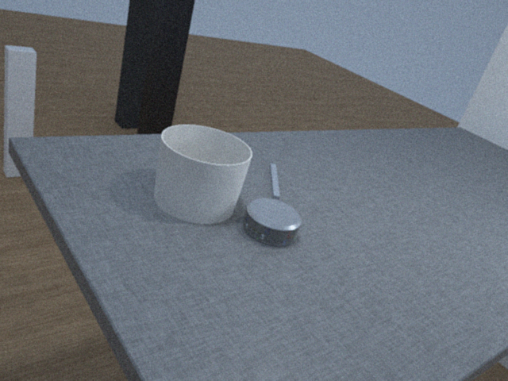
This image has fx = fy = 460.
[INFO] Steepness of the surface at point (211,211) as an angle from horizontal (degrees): 87
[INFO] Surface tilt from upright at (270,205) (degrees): 90
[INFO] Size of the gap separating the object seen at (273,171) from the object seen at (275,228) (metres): 0.067
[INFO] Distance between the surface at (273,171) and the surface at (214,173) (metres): 0.274
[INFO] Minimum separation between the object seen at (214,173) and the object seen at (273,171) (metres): 0.084
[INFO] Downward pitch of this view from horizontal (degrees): 27
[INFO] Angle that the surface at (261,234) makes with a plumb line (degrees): 0
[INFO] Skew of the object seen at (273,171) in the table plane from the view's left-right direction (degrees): 90
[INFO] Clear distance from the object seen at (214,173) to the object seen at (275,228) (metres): 0.019
